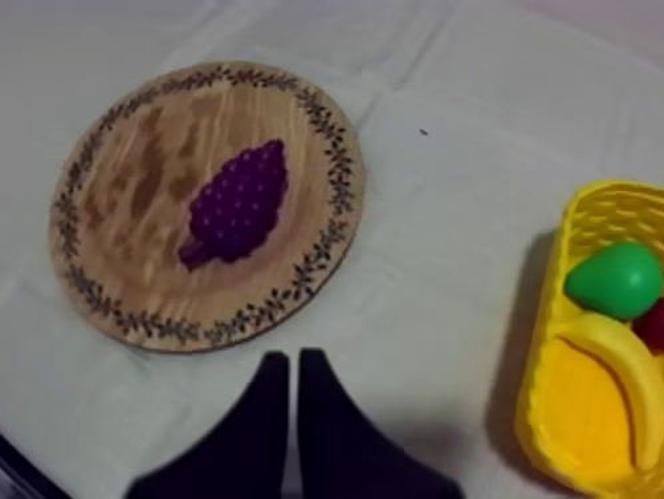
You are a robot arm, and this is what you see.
the point at 346,370 depth from viewpoint = 15.3 inches
more remote of the point at 424,146 and the grapes at 239,201 = the point at 424,146
which farther the point at 620,32 or the point at 416,376 = the point at 620,32
the point at 370,25 depth estimate = 21.3 inches
the point at 78,191 distance to camera = 18.3 inches
the point at 416,376–the grapes at 239,201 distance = 7.7 inches
distance camera to the point at 322,207 = 17.2 inches
